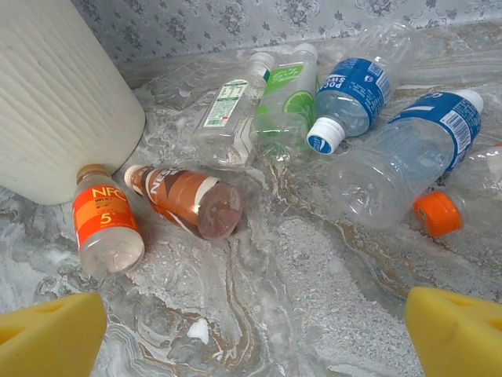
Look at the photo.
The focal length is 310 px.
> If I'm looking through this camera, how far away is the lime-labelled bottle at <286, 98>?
30.3 cm
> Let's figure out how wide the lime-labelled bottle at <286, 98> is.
5.4 cm
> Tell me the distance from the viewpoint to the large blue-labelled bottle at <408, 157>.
21.2 cm
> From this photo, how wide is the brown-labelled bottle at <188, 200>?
5.2 cm
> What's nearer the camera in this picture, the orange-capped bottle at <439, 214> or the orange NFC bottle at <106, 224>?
the orange-capped bottle
